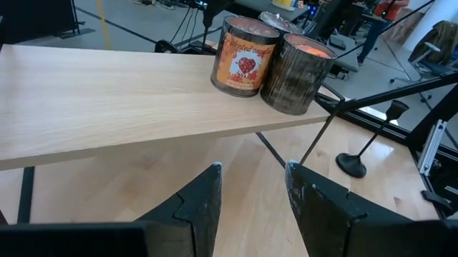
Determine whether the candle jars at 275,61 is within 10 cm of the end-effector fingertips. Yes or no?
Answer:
No.
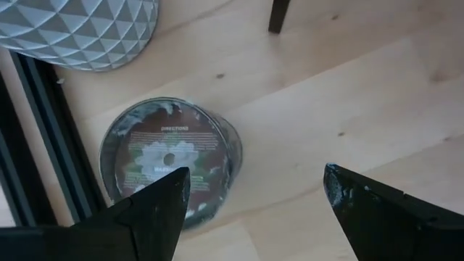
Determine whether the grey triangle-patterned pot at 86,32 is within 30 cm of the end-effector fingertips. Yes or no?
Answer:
Yes.
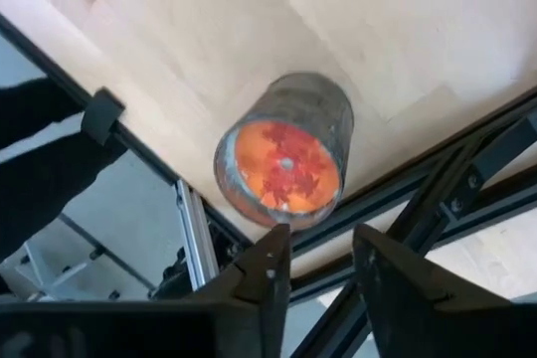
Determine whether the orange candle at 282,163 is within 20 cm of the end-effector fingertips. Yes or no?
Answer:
Yes.
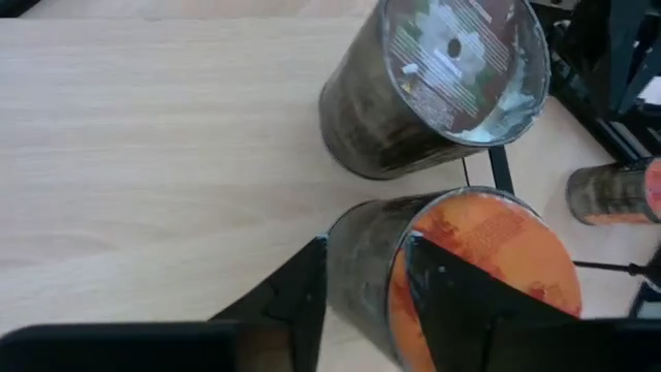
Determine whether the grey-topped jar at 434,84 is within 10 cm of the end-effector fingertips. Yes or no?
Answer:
Yes.
